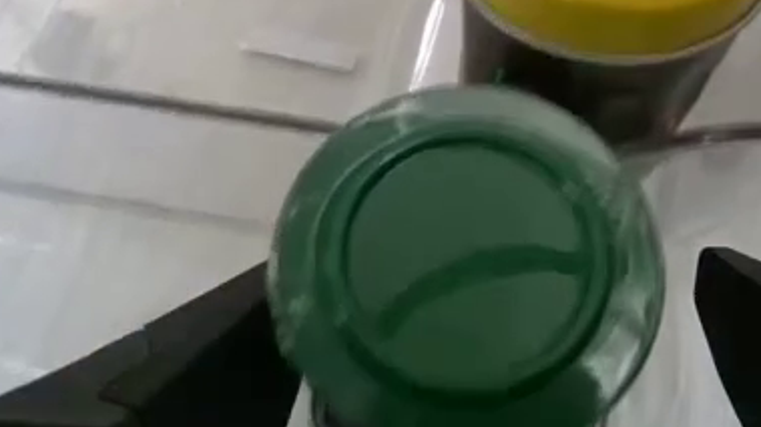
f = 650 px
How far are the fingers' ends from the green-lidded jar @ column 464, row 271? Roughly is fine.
4 cm
